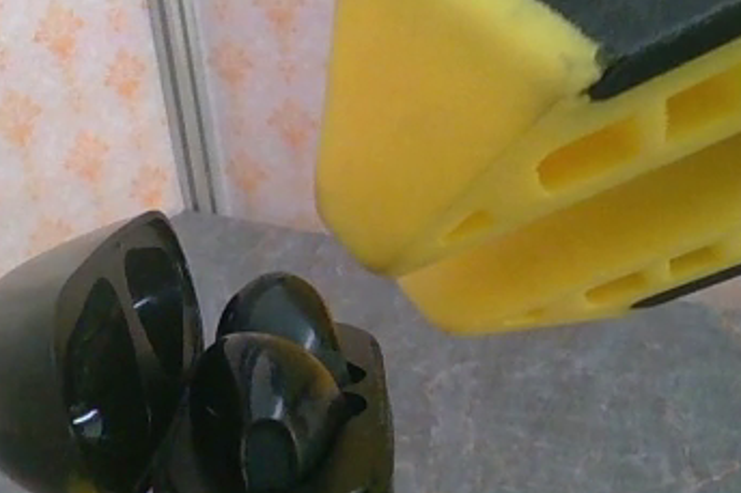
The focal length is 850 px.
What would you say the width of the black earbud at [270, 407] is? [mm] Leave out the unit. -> 13
